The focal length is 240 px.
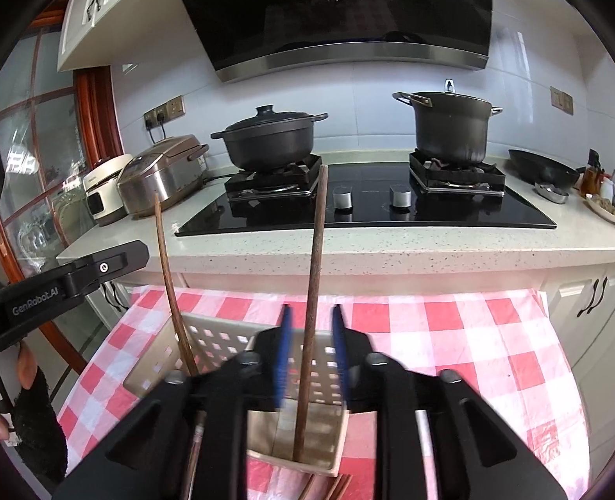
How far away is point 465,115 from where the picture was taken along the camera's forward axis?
0.362 meters

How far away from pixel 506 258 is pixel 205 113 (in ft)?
3.409

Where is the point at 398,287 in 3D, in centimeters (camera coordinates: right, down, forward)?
(13.8, 5.6, 34.4)

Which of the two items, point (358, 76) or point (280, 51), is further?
point (358, 76)

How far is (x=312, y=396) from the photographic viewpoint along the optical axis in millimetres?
197

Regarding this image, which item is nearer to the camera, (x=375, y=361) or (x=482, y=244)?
(x=375, y=361)

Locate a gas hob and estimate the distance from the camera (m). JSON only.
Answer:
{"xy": [367, 207], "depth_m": 0.423}

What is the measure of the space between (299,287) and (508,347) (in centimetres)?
33.5

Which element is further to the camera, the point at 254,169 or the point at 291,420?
the point at 254,169

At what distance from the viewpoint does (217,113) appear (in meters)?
0.786

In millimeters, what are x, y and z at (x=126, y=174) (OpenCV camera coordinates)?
(-566, -238, 568)

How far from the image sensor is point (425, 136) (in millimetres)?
458

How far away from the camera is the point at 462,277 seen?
0.309 m

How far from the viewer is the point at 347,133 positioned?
0.764 metres

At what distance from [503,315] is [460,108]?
0.400 m

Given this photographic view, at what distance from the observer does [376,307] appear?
0.347 meters

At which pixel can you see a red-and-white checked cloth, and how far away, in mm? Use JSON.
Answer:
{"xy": [465, 348], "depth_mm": 248}

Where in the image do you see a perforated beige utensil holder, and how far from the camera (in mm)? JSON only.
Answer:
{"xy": [230, 344], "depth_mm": 174}

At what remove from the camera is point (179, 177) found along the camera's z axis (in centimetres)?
65.9

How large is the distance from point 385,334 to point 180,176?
715 mm
